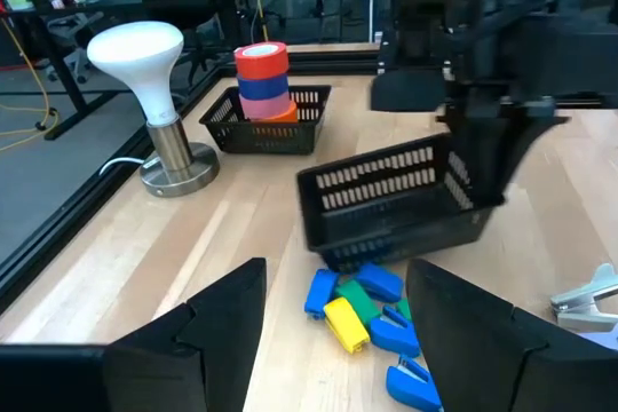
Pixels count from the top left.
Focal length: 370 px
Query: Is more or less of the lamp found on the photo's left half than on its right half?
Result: More
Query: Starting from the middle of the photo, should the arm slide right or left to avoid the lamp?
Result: Right
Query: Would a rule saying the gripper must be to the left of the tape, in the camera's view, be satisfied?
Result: No
